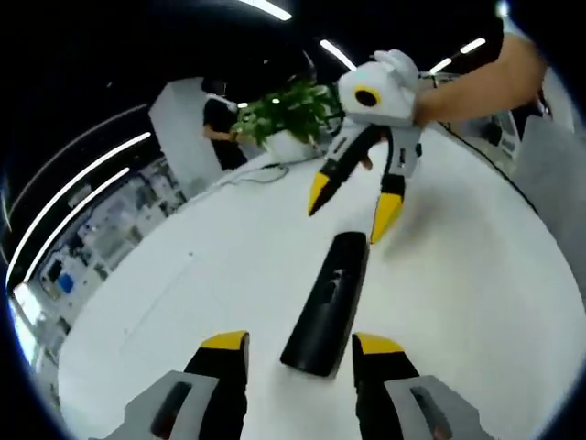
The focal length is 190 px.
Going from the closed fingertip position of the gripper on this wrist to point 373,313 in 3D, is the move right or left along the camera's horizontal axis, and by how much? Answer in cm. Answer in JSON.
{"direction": "right", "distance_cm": 5.9}

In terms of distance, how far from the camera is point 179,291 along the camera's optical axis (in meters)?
0.247

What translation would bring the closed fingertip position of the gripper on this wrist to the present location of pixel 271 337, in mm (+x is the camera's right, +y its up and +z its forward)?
(-25, -37, 28)

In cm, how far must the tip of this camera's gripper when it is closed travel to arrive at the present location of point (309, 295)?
5.6

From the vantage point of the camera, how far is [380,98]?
0.460ft

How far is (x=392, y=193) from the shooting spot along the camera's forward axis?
17.2 cm

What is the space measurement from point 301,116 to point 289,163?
0.198 metres

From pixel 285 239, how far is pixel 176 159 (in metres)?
3.432

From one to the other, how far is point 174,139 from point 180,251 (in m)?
3.161

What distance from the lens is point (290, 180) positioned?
19.97 inches

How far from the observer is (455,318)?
4.19 inches

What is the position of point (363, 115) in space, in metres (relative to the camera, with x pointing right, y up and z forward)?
(0.066, 0.134, 0.175)

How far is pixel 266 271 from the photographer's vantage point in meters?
0.228

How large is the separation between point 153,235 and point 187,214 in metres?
0.196

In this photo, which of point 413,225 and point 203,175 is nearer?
point 413,225

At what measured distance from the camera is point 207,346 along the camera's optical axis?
0.081m

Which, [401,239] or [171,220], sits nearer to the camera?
[401,239]

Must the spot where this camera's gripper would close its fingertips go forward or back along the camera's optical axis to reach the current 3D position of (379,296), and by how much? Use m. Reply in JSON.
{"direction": "forward", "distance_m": 0.029}

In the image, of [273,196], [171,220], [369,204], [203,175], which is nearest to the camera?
[369,204]

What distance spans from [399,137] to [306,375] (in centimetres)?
23.4

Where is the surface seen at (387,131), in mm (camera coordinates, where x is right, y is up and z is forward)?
(98, 123, 186)

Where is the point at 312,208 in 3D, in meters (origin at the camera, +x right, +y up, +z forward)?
(0.010, 0.032, 0.214)

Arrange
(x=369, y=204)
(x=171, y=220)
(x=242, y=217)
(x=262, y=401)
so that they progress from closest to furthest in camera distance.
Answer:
(x=262, y=401) → (x=369, y=204) → (x=242, y=217) → (x=171, y=220)

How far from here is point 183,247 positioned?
0.381 m

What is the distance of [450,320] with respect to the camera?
10.7 cm

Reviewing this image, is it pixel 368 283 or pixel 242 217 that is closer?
pixel 368 283

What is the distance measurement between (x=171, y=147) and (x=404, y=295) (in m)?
3.643
